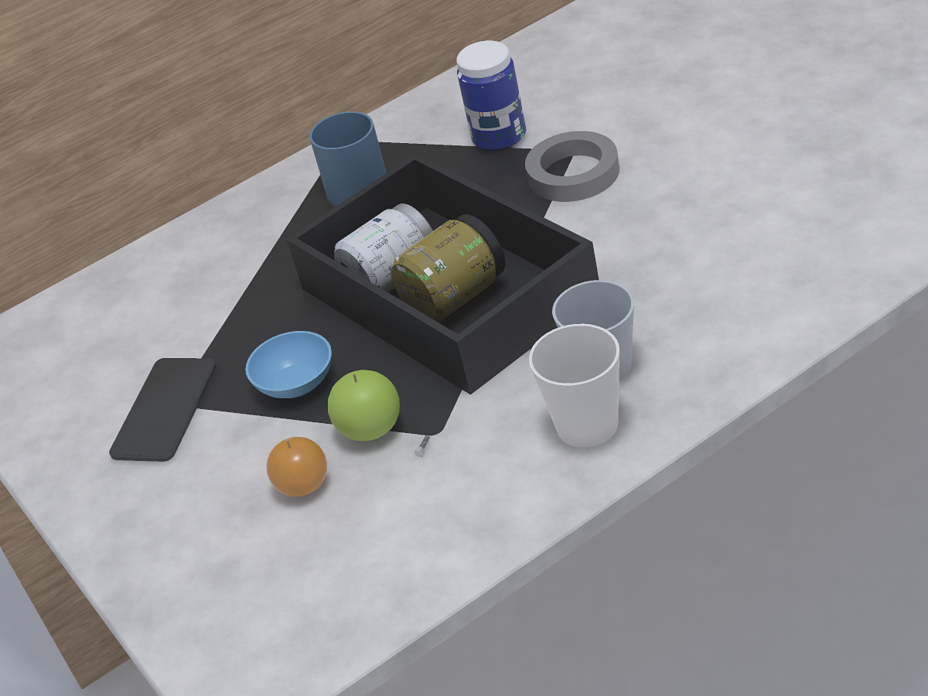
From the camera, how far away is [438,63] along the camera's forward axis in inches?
94.90

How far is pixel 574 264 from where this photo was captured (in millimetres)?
1704

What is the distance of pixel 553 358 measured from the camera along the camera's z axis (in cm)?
158.9

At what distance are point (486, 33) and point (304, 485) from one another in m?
1.077

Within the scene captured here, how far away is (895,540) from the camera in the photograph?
8.201ft

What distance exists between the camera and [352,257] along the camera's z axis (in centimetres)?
177.6

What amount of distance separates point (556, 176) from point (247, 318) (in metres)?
0.405

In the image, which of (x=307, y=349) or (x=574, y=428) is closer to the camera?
(x=574, y=428)

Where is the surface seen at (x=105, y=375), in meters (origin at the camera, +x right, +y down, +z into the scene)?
(-0.412, 0.032, 1.817)

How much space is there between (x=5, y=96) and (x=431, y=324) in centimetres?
72.8

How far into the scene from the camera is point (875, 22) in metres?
2.069

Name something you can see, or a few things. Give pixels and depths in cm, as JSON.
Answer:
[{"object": "bolt", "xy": [421, 448], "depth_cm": 161.7}, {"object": "phone", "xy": [163, 410], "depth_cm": 173.7}]

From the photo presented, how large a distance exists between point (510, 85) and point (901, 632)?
104.5 centimetres

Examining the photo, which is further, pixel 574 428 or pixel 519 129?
pixel 519 129

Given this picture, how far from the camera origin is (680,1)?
220.0 cm

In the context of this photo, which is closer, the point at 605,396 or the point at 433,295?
the point at 605,396

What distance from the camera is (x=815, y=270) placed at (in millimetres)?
1724

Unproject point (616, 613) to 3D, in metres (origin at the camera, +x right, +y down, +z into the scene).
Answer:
(0.241, 0.419, 2.494)
